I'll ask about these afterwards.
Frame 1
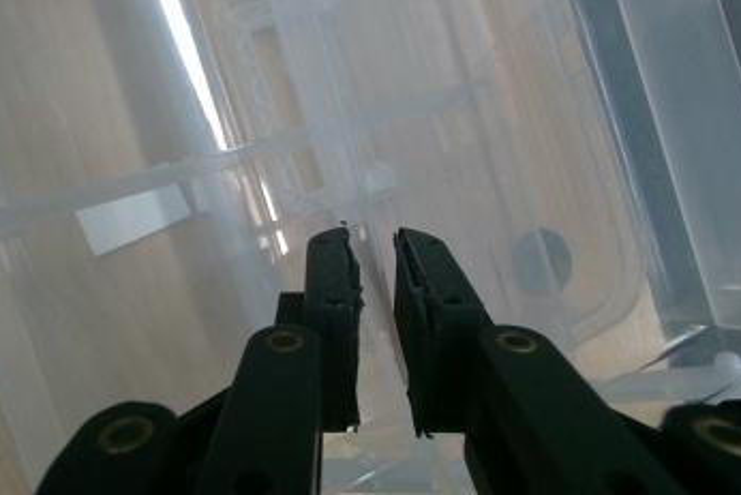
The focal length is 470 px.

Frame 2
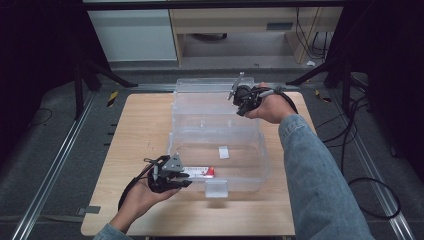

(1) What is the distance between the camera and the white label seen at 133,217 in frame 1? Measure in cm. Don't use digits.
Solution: Twenty-four centimetres
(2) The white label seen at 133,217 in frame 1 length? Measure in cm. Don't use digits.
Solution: Five centimetres
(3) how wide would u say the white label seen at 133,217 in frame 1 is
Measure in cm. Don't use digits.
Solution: Two centimetres
